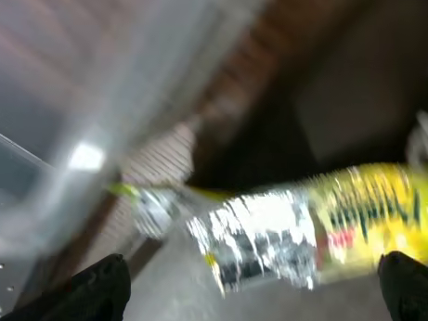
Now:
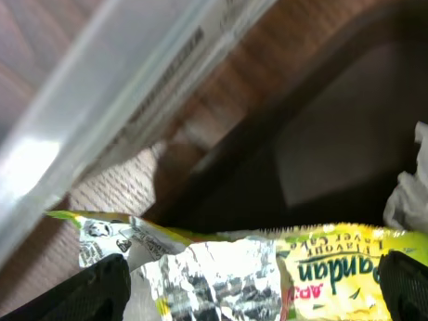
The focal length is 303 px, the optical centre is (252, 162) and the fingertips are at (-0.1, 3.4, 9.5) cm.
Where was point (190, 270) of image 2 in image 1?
[232, 225]
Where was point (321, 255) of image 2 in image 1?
[351, 205]
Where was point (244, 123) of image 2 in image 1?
[269, 87]
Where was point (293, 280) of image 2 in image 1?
[326, 229]
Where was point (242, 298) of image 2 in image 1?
[281, 251]
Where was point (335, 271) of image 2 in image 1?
[365, 219]
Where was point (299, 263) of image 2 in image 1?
[330, 213]
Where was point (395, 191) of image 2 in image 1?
[414, 130]
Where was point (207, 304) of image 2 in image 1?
[250, 258]
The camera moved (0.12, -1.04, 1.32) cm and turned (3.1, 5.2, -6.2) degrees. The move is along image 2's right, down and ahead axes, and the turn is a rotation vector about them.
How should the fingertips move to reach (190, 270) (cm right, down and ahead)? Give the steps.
In image 1: (232, 225)
Lens distortion: small
Corrected for the turn = (232, 225) rotated by (-3.1, -5.2, 6.2) degrees = (196, 239)
Shift in y = 239 - 270 = -31 px
Pixels from centre = 239 - 162 = 77 px
Depth = (focal length · move down - pixels from centre · move ahead) / shift = (303 · (-1.04) - 77 · 1.32) / (-31) = (-315.12 - 101.64) / (-31) = -416.76 / (-31) = 13.4 cm
Right of the camera = (x - centre x) · depth / focal length = (190 - 252) · 13.4 / 303 = -2.7 cm
Down from the camera = (y - centre y) · depth / focal length = (270 - 162) · 13.4 / 303 = 4.8 cm
From the fingertips = (right, down, depth) - fingertips = (-2.7, 4.8, 13.4) - (-0.1, 3.4, 9.5) = (-2.6, 1.4, 3.9) cm
Is that point where the fingertips would close? no
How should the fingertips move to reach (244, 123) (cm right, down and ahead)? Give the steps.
In image 1: (269, 87)
Lens distortion: small
Corrected for the turn = (269, 87) rotated by (-3.1, -5.2, 6.2) degrees = (249, 105)
Shift in y = 105 - 123 = -18 px
Pixels from centre = 105 - 162 = -57 px
Depth = (focal length · move down - pixels from centre · move ahead) / shift = (303 · (-1.04) - (-57) · 1.32) / (-18) = (-315.12 - (-75.24)) / (-18) = -239.88 / (-18) = 13.3 cm
Right of the camera = (x - centre x) · depth / focal length = (244 - 252) · 13.3 / 303 = -0.4 cm
Down from the camera = (y - centre y) · depth / focal length = (123 - 162) · 13.3 / 303 = -1.7 cm
From the fingertips = (right, down, depth) - fingertips = (-0.4, -1.7, 13.3) - (-0.1, 3.4, 9.5) = (-0.3, -5.1, 3.8) cm
Is that point where the fingertips would close? no
